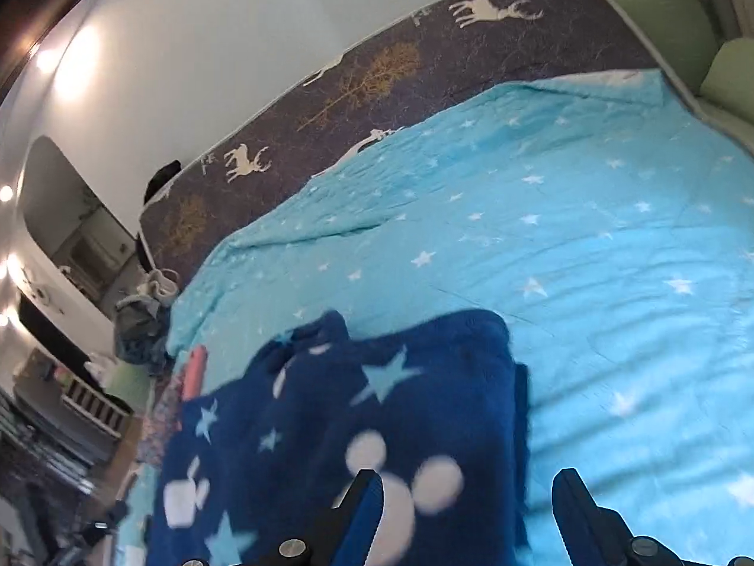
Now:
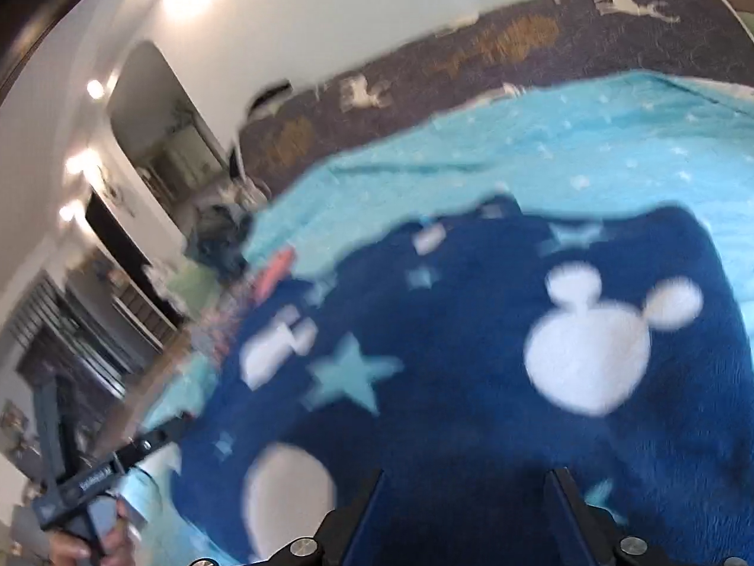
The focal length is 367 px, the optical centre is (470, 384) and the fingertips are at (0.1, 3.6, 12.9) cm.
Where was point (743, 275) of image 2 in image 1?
[571, 354]
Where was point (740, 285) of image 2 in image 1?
[561, 375]
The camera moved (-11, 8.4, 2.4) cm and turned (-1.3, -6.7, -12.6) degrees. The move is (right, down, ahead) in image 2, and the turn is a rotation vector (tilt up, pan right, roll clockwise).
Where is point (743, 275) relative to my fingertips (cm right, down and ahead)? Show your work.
In image 1: (571, 354)
Lens distortion: too large to triangulate
Depth: about 22.0 cm
Right of the camera: about 21.4 cm
Down from the camera: about -8.6 cm
From the fingertips = (right, down, depth) - fingertips = (21.4, -8.6, 22.0) - (0.1, 3.6, 12.9) = (21.3, -12.2, 9.1) cm
Between the fingers? no
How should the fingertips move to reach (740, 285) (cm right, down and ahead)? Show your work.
In image 1: (561, 375)
Lens distortion: too large to triangulate
Depth: about 21.3 cm
Right of the camera: about 20.2 cm
Down from the camera: about -7.4 cm
From the fingertips = (right, down, depth) - fingertips = (20.2, -7.4, 21.3) - (0.1, 3.6, 12.9) = (20.1, -11.0, 8.4) cm
Between the fingers? no
